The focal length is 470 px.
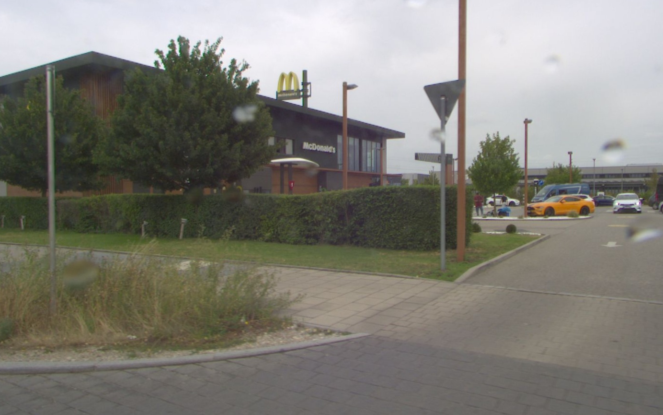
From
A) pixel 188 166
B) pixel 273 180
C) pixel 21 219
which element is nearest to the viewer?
pixel 188 166

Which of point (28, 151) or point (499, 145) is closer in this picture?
point (28, 151)

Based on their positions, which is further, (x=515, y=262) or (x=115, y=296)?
(x=515, y=262)

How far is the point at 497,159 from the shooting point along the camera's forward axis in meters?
28.6

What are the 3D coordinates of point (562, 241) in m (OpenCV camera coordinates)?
(6.88, 0.97, 13.60)

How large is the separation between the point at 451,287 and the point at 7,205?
23176mm

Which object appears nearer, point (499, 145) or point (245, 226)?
point (245, 226)

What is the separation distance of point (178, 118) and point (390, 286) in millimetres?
9530

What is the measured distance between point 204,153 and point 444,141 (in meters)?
8.56

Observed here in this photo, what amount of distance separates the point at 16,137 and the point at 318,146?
3005 cm

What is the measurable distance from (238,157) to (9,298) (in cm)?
950

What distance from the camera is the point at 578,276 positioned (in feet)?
25.9

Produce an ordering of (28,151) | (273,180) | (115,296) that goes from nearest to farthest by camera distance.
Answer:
(115,296)
(28,151)
(273,180)

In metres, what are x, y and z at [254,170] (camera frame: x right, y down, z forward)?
(-2.56, -1.19, 16.00)

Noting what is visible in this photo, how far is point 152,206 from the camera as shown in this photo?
16794mm

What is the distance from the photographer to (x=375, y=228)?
11.9 m

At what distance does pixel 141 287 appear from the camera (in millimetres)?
6091

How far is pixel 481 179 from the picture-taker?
28.8m

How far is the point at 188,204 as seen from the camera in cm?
1555

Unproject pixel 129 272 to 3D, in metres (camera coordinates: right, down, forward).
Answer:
(-2.88, 0.89, 6.91)

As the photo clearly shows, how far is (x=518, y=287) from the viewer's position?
23.4 feet

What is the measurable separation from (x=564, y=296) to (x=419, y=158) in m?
13.0

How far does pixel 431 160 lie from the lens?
2003 centimetres
